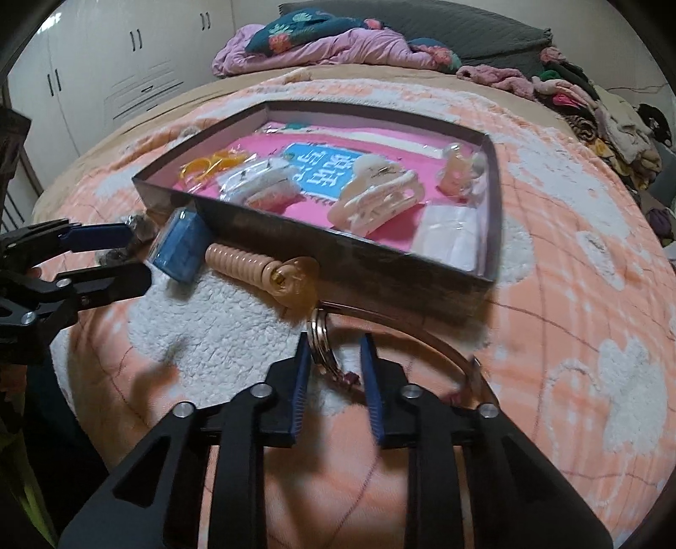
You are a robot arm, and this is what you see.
which is nearer, point x=313, y=369 or point x=535, y=213
=> Point x=313, y=369.
I'd like to know the distance between point x=535, y=213 and point x=313, y=369. [mm]
=> 228 millimeters.
For this image, determine the depth of point x=539, y=255. [mm]
=> 148 millimeters.
Depth to point x=217, y=276, please. [mm]
=> 161 millimeters.
What's the z-distance of point x=226, y=254 from the camera? [mm]
=> 151 millimeters.
